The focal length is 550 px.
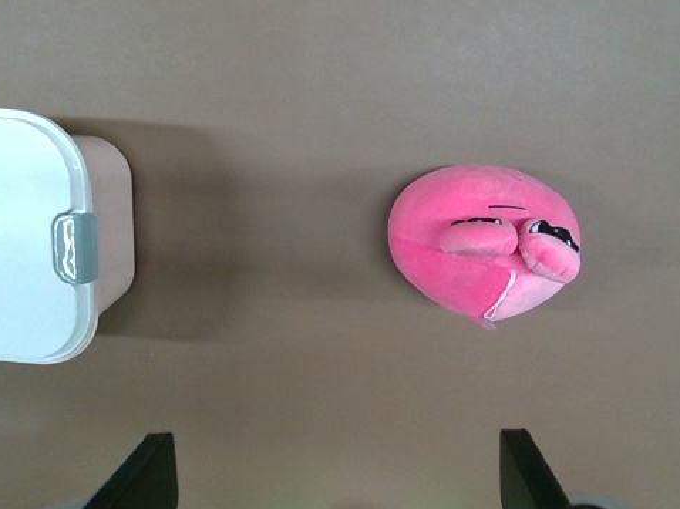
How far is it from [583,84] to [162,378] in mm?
609

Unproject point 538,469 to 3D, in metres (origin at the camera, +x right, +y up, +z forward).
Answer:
(0.045, -0.049, 0.123)

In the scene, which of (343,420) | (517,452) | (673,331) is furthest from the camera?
(343,420)

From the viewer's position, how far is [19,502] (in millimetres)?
805

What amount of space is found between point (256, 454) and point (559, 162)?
52.1 cm

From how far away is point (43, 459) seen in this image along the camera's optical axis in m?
0.779

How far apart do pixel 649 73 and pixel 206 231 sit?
0.515 metres

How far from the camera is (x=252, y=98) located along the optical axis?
0.609m

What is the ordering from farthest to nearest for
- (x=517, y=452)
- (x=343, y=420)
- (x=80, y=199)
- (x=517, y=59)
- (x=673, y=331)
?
(x=343, y=420) > (x=673, y=331) > (x=517, y=59) > (x=80, y=199) > (x=517, y=452)

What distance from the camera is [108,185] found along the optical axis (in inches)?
21.93

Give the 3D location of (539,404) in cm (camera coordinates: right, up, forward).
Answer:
(24.3, -18.2, 65.8)

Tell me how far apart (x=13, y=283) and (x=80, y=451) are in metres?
0.342

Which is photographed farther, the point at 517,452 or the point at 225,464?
the point at 225,464

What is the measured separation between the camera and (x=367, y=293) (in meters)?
0.651

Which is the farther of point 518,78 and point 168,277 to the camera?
point 168,277

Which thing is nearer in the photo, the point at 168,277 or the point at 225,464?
the point at 168,277

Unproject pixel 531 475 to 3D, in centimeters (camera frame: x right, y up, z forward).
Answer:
(4.3, -5.0, 12.1)

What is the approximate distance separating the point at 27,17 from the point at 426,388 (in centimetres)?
62.3

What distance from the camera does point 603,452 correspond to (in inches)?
26.10

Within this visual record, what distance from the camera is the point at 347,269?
646 mm

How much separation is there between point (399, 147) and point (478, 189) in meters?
0.136

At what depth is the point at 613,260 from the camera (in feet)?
1.968

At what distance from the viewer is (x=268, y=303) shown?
67.1 cm
